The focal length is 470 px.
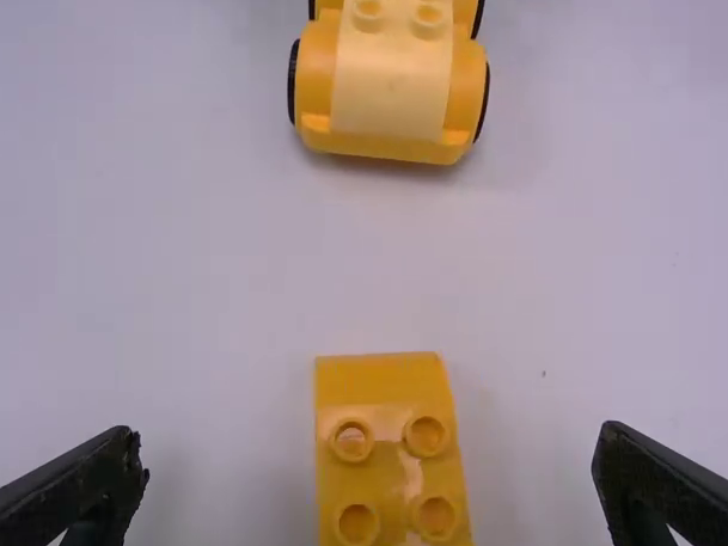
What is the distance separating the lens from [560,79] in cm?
18.3

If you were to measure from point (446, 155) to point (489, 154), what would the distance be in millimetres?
29

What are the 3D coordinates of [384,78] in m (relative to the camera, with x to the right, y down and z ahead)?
(0.006, -0.053, 0.127)

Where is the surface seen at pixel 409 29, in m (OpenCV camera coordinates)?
(0.013, -0.068, 0.130)

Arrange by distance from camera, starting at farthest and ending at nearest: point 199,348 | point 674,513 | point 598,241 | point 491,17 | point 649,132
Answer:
point 491,17, point 649,132, point 598,241, point 199,348, point 674,513

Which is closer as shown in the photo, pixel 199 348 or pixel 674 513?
pixel 674 513

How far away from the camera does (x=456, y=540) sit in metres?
0.094

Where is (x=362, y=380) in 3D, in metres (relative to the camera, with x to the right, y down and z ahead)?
(0.000, 0.025, 0.108)

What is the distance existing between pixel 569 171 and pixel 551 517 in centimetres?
11.1

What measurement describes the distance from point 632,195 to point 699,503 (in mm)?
122

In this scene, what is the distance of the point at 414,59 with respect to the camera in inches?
5.01

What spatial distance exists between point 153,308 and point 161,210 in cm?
3.3

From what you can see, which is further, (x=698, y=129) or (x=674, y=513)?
(x=698, y=129)

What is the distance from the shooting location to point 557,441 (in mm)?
125

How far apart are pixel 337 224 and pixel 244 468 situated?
76 millimetres

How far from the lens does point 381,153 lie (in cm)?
14.3

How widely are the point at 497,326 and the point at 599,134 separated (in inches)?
3.49

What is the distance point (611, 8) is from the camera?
203 millimetres

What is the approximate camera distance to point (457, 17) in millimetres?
157

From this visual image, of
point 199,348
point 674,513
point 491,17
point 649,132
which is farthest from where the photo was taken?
point 491,17

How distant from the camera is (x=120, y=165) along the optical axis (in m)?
0.154

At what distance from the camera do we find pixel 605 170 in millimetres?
165
